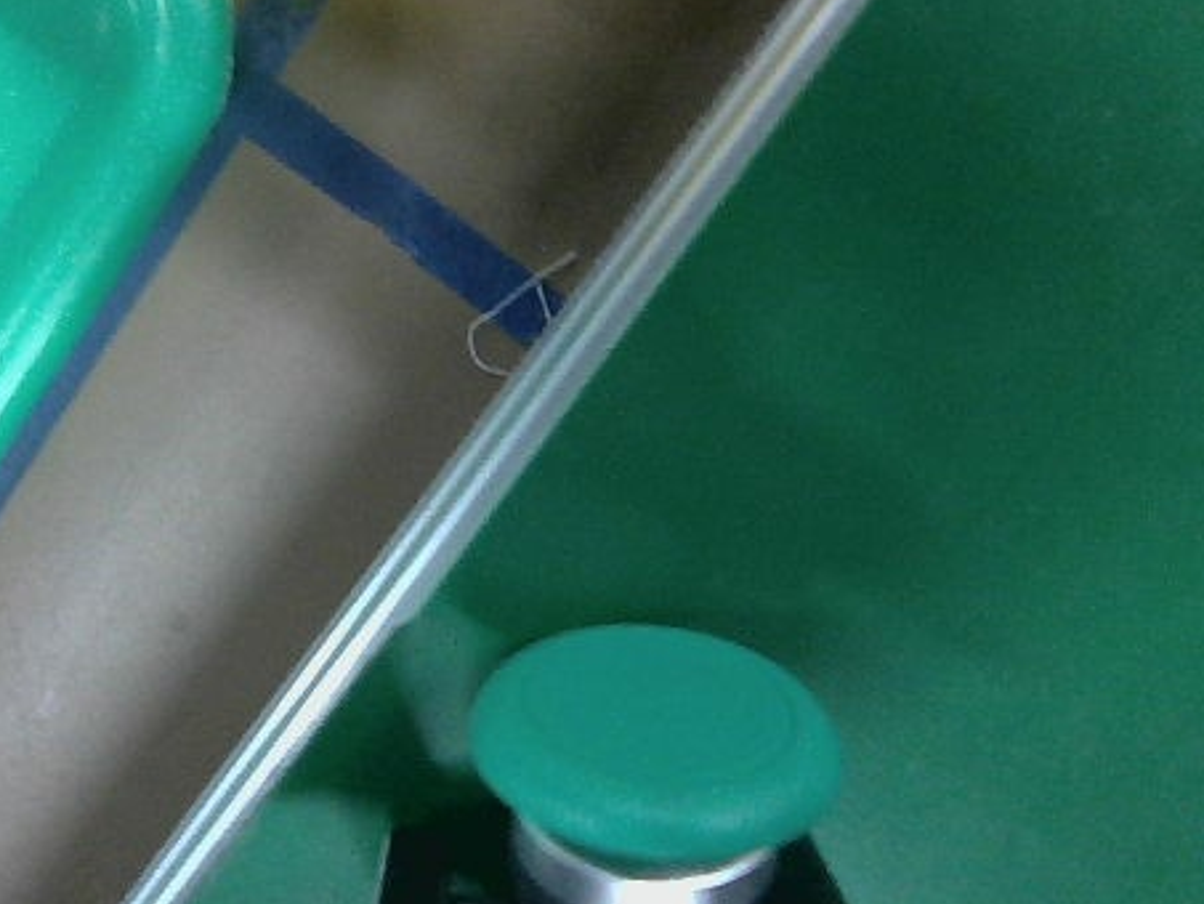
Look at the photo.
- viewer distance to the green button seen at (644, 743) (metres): 0.13
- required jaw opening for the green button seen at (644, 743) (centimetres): 4
